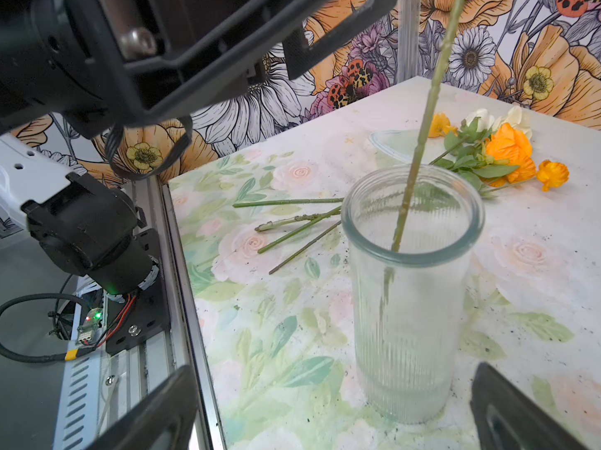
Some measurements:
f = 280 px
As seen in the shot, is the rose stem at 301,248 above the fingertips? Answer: Yes.
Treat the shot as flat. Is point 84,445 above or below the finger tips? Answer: In the shot, point 84,445 is below the finger tips.
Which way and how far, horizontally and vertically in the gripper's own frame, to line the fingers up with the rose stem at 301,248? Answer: In gripper coordinates, pointing the fingers straight at the rose stem at 301,248 calls for a shift of 0.042 meters to the left and 0.126 meters down.
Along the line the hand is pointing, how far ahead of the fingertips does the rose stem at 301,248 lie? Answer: The forward distance from the fingertips along the gripper's axis to the rose stem at 301,248 is 0.278 meters.
